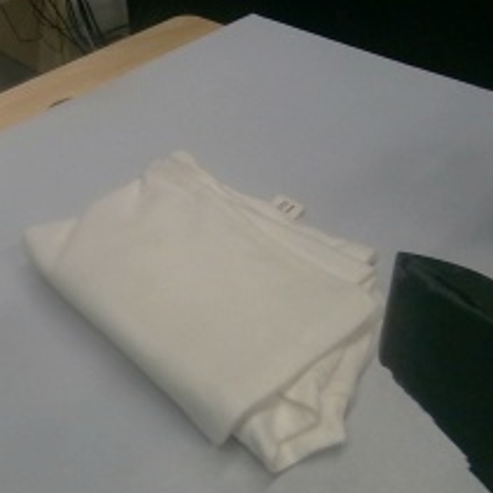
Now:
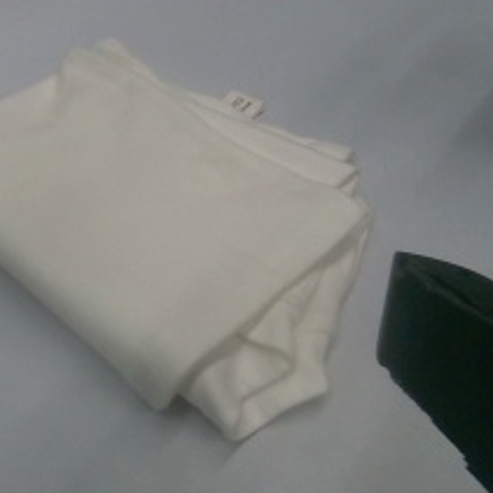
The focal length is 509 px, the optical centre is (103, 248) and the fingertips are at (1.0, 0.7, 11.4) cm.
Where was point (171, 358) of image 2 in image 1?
[227, 406]
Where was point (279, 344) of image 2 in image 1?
[309, 402]
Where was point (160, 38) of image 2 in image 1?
[221, 146]
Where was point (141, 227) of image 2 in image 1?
[206, 307]
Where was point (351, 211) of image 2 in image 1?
[368, 304]
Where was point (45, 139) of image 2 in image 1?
[133, 234]
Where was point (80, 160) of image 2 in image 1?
[160, 252]
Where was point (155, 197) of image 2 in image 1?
[216, 284]
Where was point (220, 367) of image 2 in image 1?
[264, 416]
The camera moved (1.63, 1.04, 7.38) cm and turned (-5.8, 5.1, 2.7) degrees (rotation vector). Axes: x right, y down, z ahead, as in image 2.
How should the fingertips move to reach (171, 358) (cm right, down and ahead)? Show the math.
Same point in image 1: (227, 406)
Lens distortion: small, but the point shifts too little to triangulate reliably
Depth by eye: about 16.2 cm
Right of the camera = (x - centre x) * depth / focal length = (171 - 103) * 16.2 / 509 = 2.2 cm
Down from the camera = (y - centre y) * depth / focal length = (358 - 248) * 16.2 / 509 = 3.5 cm
Offset = (right, down, depth) - fingertips = (2.2, 3.5, 16.2) - (1.0, 0.7, 11.4) = (1.2, 2.8, 4.8) cm
Between the fingers? no
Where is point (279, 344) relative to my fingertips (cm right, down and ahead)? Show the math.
Same point in image 1: (309, 402)
Lens distortion: small, but the point shifts too little to triangulate reliably
Depth by eye: about 17.3 cm
Right of the camera = (x - centre x) * depth / focal length = (279 - 103) * 17.3 / 509 = 6.0 cm
Down from the camera = (y - centre y) * depth / focal length = (344 - 248) * 17.3 / 509 = 3.3 cm
Offset = (right, down, depth) - fingertips = (6.0, 3.3, 17.3) - (1.0, 0.7, 11.4) = (5.0, 2.6, 5.9) cm
Between the fingers? no
